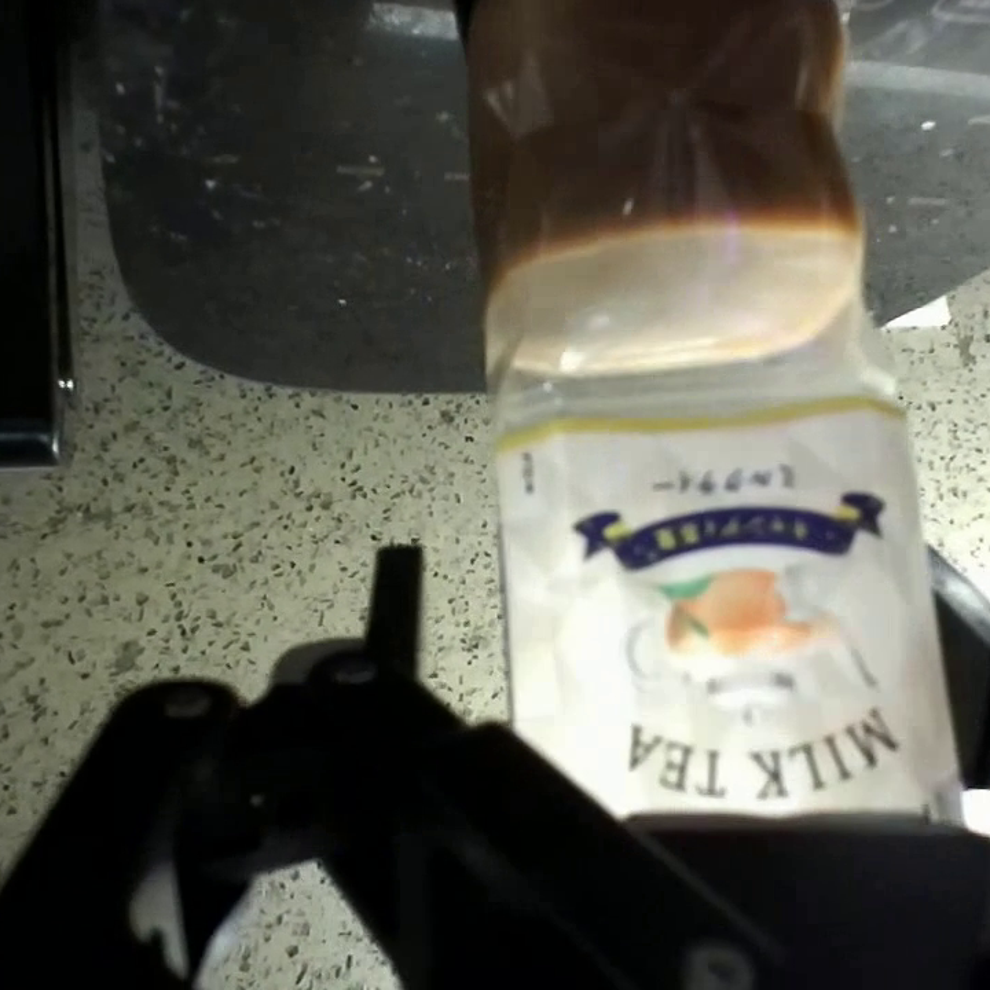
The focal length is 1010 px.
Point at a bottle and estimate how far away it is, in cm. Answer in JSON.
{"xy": [725, 662], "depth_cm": 12.7}
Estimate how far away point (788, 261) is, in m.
0.134
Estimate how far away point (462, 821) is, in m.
0.088
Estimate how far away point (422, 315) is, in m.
0.288
